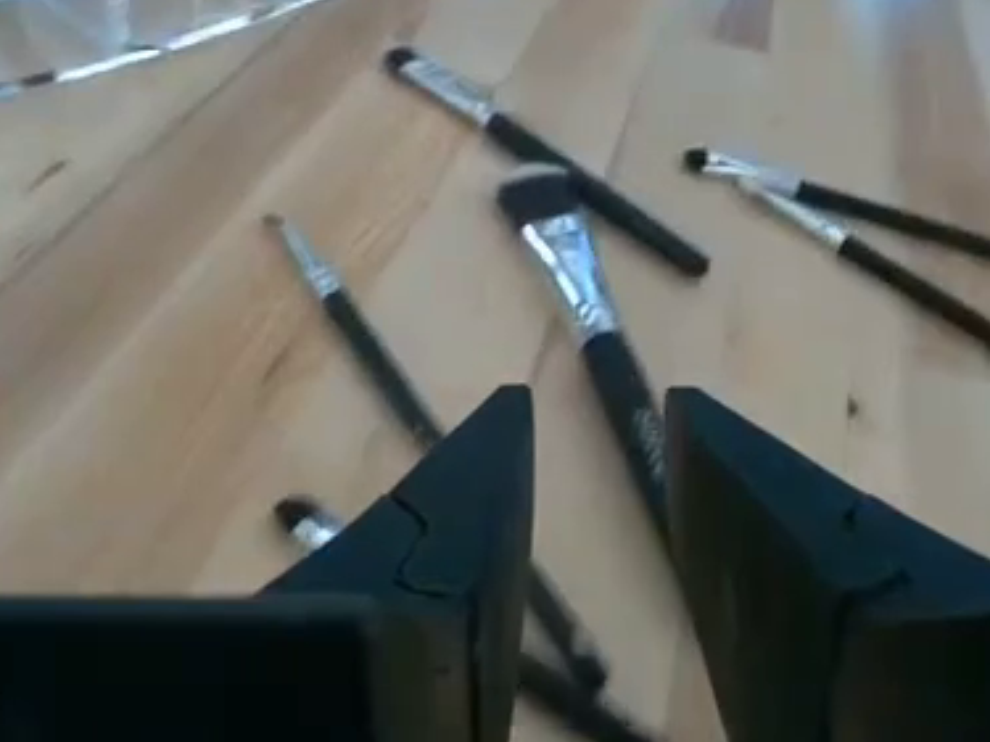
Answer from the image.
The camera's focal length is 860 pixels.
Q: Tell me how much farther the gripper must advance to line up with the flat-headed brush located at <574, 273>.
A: Around 116 mm forward.
